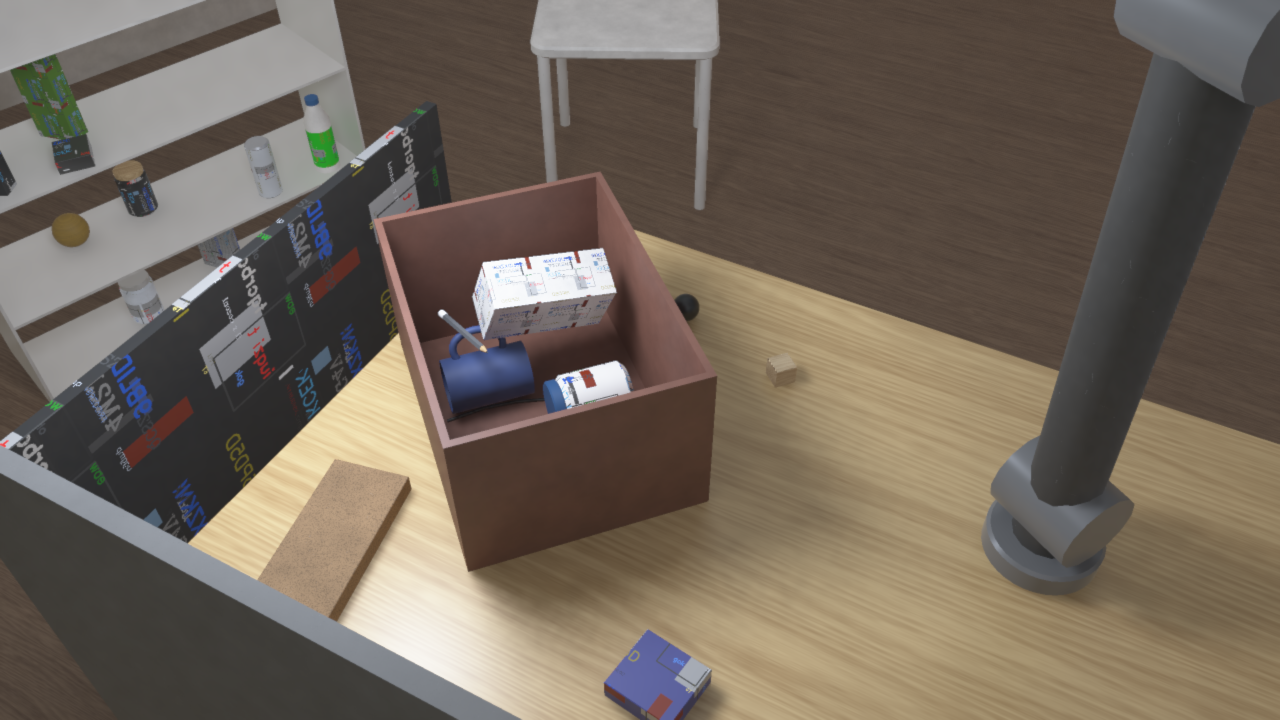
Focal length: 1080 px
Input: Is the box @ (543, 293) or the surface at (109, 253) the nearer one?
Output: the box @ (543, 293)
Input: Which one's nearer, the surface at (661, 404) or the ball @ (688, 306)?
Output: the surface at (661, 404)
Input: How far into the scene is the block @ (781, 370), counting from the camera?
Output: 1.44 m
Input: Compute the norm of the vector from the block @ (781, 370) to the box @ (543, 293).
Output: 0.34 m
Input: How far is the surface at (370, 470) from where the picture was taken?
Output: 1.33 m
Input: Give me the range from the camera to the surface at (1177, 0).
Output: 0.74 m
